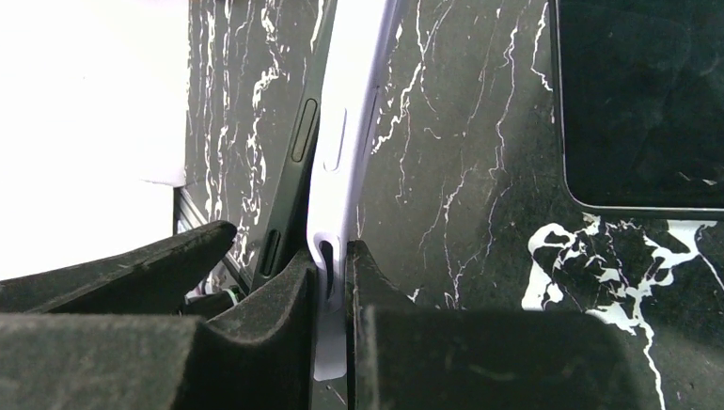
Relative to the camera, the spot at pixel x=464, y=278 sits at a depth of 22 cm.
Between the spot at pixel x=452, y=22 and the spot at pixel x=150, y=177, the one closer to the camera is the spot at pixel x=452, y=22.
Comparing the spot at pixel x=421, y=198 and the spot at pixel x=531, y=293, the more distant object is the spot at pixel x=421, y=198.
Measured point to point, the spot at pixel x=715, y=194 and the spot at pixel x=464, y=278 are 12 cm apart.
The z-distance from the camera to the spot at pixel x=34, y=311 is 12 cm.
